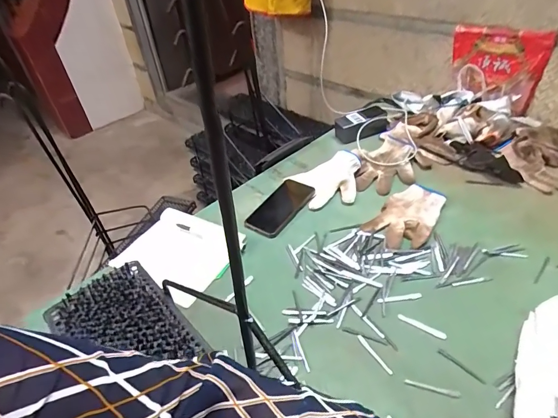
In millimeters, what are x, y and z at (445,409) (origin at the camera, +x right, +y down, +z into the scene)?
(208, 250, 461)

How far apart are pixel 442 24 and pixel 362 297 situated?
0.747 meters

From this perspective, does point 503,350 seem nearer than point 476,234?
Yes

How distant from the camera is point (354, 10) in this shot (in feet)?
3.617

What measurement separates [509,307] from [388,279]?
0.180 meters

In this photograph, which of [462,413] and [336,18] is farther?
[336,18]

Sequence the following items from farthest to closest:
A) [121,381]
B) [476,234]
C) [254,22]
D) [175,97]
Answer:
[175,97] → [254,22] → [476,234] → [121,381]

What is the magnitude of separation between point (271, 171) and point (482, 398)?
0.610 meters

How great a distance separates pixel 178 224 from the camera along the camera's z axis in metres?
0.743

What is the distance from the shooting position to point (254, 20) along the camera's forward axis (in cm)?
134.5

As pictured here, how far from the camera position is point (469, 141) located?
854mm

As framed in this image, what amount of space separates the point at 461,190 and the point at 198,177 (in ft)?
3.952

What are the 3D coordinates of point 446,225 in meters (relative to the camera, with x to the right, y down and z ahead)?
(0.314, 0.031, 0.693)

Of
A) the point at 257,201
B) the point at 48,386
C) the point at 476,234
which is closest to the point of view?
the point at 48,386

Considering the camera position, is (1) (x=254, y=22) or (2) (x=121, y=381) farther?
(1) (x=254, y=22)

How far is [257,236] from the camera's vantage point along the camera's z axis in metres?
0.719

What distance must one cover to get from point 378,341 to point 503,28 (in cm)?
78.1

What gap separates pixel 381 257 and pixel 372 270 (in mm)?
36

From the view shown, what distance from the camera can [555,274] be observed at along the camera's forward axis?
1.964 feet

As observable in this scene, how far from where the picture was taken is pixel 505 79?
0.882 m

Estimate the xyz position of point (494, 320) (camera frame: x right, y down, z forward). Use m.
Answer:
(0.318, 0.165, 0.547)

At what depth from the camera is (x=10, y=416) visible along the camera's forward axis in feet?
0.521

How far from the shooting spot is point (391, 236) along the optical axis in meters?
0.682
